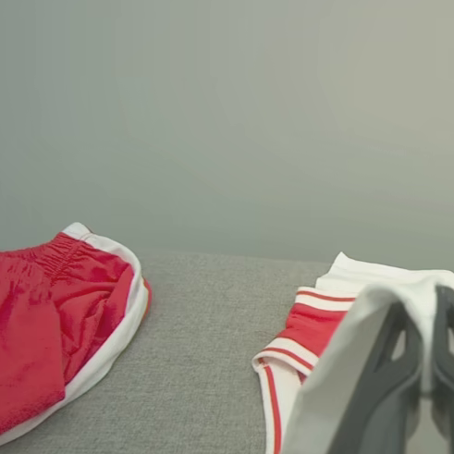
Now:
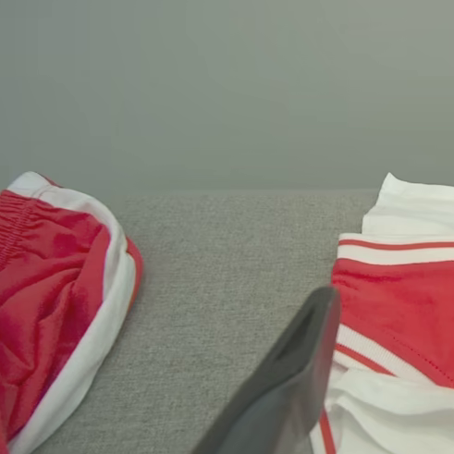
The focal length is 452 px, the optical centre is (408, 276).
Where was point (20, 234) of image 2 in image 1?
[67, 264]
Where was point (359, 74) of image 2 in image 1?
[327, 178]
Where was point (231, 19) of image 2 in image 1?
[231, 127]
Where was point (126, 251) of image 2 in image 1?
[143, 283]
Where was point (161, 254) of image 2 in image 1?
[163, 291]
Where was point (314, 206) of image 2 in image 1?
[281, 270]
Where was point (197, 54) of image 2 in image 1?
[198, 149]
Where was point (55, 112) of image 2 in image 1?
[66, 180]
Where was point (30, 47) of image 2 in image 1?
[60, 128]
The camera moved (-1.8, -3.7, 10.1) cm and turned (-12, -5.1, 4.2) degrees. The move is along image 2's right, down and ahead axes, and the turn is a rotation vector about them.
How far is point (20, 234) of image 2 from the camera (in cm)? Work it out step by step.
In image 1: (67, 264)
Lens distortion: too large to triangulate
Estimated depth ~ 21.1 cm
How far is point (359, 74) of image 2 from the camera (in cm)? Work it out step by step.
In image 1: (327, 178)
Lens distortion: small
With the camera's turn undone = (327, 178) rotated by (12, 5.1, -4.2) degrees = (353, 80)
Shift in x = 353 - 359 = -6 px, too small to triangulate
Estimated depth ~ 53.4 cm
